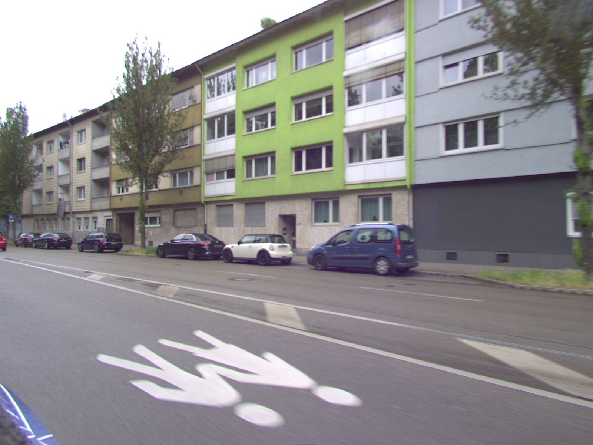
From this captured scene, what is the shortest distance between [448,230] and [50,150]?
4778cm

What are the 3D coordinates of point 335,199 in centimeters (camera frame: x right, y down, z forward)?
(207, -119, 1966)

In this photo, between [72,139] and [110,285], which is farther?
[72,139]

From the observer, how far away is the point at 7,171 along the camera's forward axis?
39992mm

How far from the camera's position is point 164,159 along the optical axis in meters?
24.5

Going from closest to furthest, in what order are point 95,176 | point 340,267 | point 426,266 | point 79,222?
point 340,267, point 426,266, point 95,176, point 79,222

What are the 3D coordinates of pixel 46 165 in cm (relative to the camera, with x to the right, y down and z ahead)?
(-2968, -653, 4497)

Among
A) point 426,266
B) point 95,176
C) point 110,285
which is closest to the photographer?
point 110,285

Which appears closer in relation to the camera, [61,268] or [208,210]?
[61,268]

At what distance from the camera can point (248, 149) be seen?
2338cm

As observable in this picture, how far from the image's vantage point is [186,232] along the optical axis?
28.2 meters

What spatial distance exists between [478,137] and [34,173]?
52485 millimetres

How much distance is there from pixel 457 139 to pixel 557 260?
5985mm

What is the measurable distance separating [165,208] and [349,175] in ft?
57.3

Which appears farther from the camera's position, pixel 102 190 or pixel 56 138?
pixel 56 138

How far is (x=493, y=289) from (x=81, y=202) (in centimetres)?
4096

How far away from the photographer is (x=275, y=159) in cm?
2178

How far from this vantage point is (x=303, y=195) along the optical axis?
20825mm

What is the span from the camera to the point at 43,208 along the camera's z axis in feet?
148

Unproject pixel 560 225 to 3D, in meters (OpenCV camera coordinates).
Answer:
(9.60, 0.10, 13.12)

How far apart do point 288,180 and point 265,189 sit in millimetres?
1872

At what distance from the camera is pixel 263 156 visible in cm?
2282

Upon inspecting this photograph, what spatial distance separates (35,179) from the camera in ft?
139
